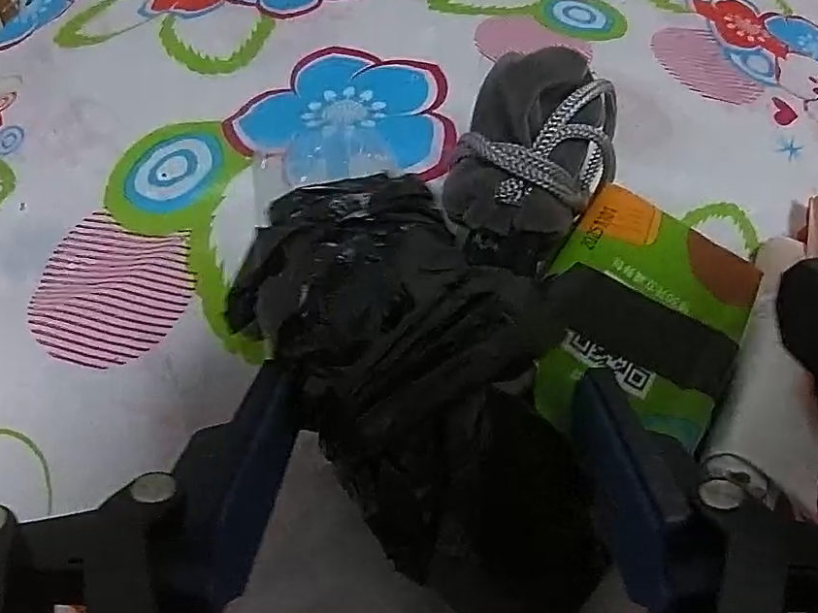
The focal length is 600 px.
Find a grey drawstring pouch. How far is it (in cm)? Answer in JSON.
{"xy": [523, 145], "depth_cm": 15.2}
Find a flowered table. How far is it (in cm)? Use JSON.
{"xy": [135, 300], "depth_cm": 16.2}
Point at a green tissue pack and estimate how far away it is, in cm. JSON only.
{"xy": [639, 309], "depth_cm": 13.6}
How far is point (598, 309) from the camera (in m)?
0.134
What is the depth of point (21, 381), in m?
0.140
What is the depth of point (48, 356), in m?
0.147
